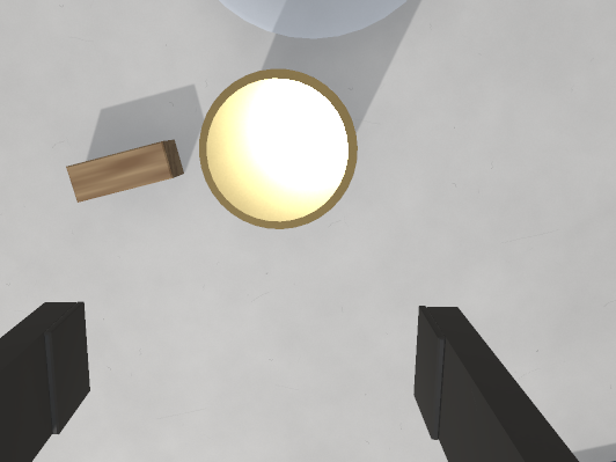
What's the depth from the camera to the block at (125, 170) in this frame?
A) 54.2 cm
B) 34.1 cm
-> B) 34.1 cm
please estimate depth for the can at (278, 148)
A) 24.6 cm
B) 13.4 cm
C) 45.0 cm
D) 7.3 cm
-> A) 24.6 cm
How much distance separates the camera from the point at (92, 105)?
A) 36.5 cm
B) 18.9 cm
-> A) 36.5 cm
